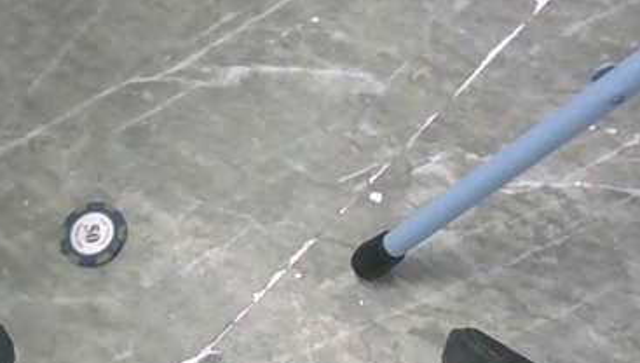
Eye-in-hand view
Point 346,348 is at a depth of 38.5 cm.
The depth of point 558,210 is 40.8 cm.
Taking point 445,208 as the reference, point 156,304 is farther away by 5.5 cm.
